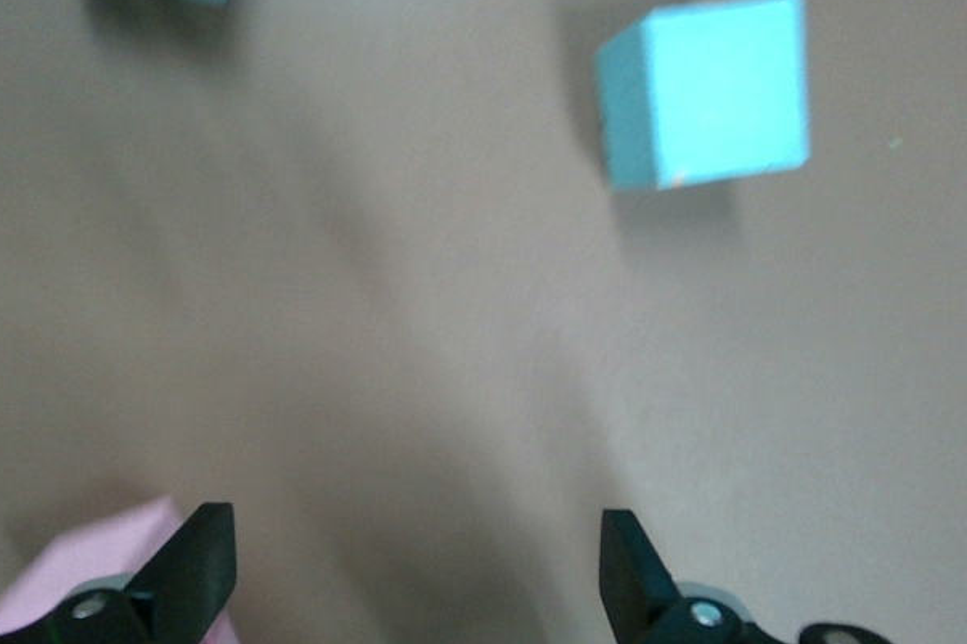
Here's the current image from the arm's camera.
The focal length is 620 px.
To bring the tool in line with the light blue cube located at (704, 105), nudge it right.
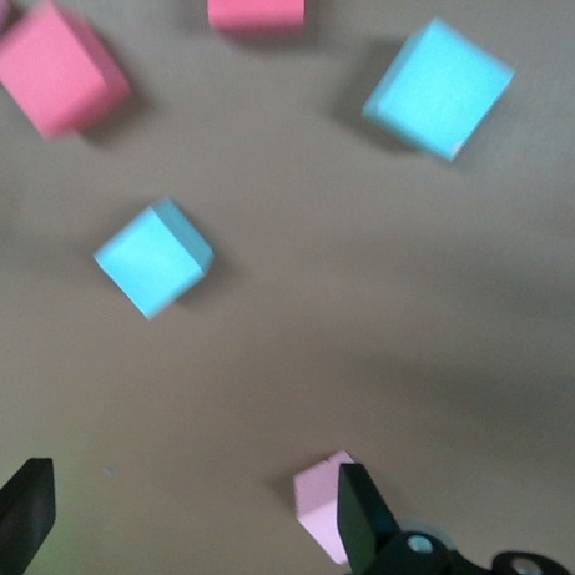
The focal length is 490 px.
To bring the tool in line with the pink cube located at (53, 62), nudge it left.
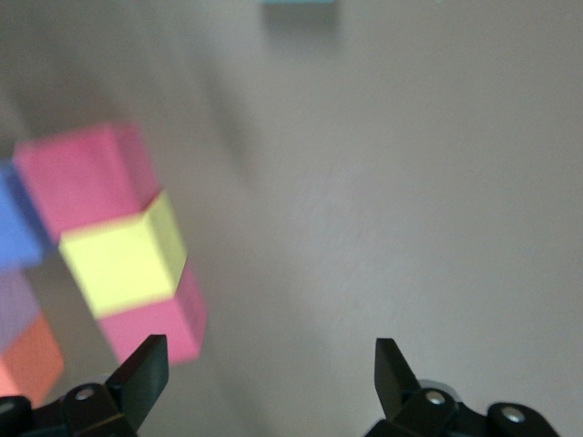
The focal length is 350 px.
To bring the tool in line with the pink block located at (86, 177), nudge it left.
